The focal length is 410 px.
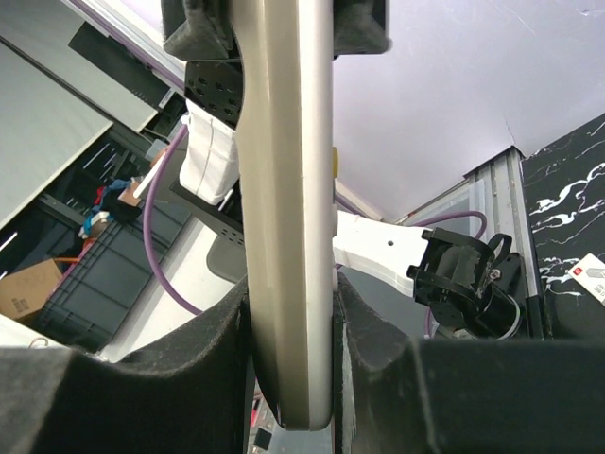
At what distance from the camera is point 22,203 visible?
7.767ft

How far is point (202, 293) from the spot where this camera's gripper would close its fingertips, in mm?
2239

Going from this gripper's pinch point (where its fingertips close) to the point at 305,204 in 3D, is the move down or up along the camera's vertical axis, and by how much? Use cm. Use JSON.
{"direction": "up", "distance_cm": 2.4}

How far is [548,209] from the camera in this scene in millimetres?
524

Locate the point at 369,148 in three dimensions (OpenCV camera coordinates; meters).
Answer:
(0.119, -0.138, 0.724)

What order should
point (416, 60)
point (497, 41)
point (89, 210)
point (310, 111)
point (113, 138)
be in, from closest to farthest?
point (310, 111) < point (497, 41) < point (416, 60) < point (89, 210) < point (113, 138)

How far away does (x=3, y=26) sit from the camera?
8.653 ft

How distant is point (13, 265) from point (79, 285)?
1.850ft

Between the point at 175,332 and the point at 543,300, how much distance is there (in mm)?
476

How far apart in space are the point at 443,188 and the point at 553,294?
13.10 inches

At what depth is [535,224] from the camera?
52.8 centimetres

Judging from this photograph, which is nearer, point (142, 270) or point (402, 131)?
point (402, 131)

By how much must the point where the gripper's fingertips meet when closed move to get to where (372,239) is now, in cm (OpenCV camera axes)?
(8.0, -0.5, 29.8)

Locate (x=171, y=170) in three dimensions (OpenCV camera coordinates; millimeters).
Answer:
(-147, -64, 468)

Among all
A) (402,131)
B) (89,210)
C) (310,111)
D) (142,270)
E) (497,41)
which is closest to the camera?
(310,111)

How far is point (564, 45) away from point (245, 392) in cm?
61.9

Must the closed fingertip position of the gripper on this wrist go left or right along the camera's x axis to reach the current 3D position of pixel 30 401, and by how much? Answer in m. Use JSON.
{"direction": "left", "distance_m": 0.018}

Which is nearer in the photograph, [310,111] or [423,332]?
[310,111]

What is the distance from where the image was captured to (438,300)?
0.41 m

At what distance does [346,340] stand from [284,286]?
0.72 inches

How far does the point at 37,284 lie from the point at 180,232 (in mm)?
770

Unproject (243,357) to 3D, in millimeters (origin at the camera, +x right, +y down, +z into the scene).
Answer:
(-14, 32, 100)

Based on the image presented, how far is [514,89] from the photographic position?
58.1 cm

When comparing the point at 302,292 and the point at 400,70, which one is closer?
the point at 302,292

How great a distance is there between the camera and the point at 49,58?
2.71m

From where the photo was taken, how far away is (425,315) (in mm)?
585

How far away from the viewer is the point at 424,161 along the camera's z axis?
2.331ft
